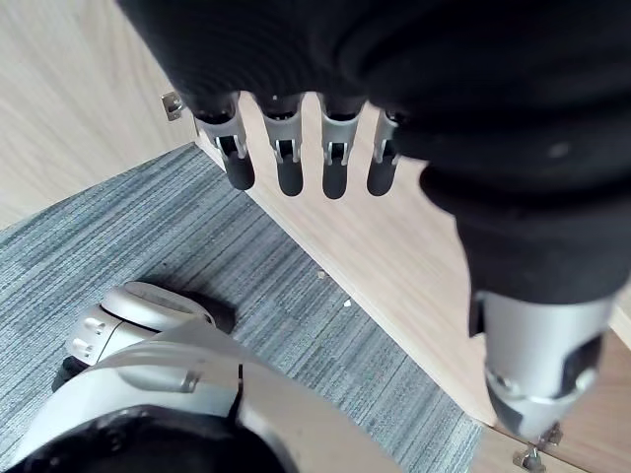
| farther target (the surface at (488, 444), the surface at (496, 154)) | surface at (488, 444) |
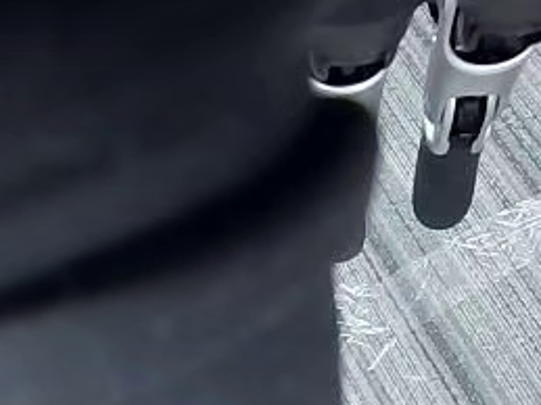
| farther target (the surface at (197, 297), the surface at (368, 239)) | surface at (368, 239) |
